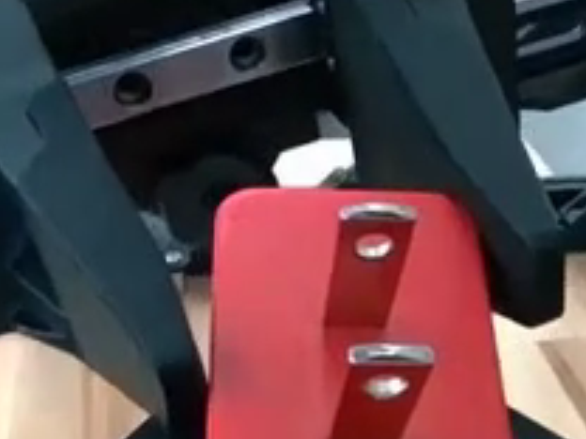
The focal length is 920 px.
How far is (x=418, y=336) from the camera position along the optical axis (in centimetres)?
9.3

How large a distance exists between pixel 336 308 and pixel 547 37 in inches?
4.06

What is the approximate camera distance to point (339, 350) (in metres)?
0.09

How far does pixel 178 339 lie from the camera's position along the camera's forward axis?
0.10 m

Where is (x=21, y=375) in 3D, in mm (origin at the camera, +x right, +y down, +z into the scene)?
(-154, 89, 505)

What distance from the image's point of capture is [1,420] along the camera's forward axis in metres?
0.47

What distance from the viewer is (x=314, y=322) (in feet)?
0.30

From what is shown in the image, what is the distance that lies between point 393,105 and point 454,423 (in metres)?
0.05

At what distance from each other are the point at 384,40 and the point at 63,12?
0.06 metres

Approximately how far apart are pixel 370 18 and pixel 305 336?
5.2 centimetres

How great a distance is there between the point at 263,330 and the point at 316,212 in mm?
14

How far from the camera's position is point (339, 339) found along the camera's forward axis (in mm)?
93

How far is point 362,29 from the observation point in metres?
0.13

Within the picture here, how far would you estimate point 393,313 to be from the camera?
0.308ft

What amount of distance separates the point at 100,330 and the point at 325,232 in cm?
3.1

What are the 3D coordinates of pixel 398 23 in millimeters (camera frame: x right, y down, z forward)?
(14, -26, 125)

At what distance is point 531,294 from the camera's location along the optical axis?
109mm

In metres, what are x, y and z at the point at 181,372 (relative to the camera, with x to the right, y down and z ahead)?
(-0.012, 0.016, 0.096)
